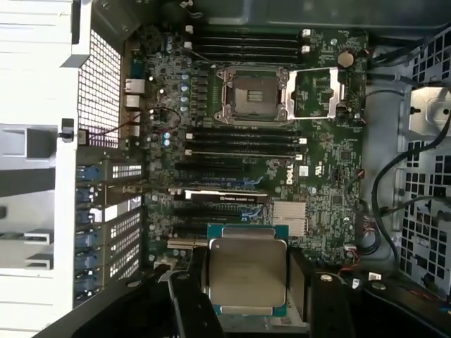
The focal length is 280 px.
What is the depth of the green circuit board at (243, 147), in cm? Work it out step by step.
Actual size ≈ 28.3 cm
Edge pixels: (146, 146), (361, 149)
Apparent size = √((361 - 146)² + (149 - 146)²) = 215 px
Distance = focal length × actual size / apparent size = 280 × 28.3 / 215 = 36.9 cm
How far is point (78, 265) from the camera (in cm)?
24.6
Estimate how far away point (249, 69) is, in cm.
36.1
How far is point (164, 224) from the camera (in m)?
0.37
